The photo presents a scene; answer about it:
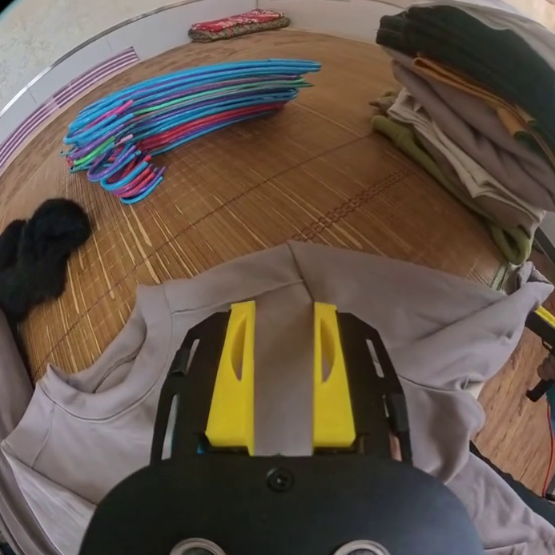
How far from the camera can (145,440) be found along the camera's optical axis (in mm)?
155

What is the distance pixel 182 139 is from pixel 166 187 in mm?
126

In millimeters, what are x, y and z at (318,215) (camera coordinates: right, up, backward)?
(49, 75, -268)

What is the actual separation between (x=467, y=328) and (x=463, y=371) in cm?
4.7

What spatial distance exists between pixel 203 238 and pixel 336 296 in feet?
0.547

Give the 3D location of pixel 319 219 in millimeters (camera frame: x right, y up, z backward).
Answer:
(50, 70, -265)

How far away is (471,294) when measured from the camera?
20.1cm

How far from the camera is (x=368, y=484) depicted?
0.122ft

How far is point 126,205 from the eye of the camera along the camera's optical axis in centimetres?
30.5

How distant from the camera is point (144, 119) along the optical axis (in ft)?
0.860

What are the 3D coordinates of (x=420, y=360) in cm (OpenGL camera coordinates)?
(13.4, -7.6, -17.6)

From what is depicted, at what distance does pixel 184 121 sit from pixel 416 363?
1.510ft

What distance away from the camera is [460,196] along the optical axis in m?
0.270

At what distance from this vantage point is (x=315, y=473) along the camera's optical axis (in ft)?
0.136

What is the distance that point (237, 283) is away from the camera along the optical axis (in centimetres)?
22.8

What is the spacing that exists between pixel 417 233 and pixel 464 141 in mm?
177

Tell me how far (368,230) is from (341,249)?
0.052 meters

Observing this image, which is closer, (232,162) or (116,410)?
(116,410)

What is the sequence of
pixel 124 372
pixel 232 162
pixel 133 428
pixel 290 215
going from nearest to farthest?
1. pixel 133 428
2. pixel 124 372
3. pixel 290 215
4. pixel 232 162

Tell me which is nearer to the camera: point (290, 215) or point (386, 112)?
point (290, 215)

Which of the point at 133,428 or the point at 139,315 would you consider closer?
the point at 133,428

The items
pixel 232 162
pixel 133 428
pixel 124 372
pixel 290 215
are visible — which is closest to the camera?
pixel 133 428

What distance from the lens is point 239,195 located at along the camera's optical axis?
0.291 metres
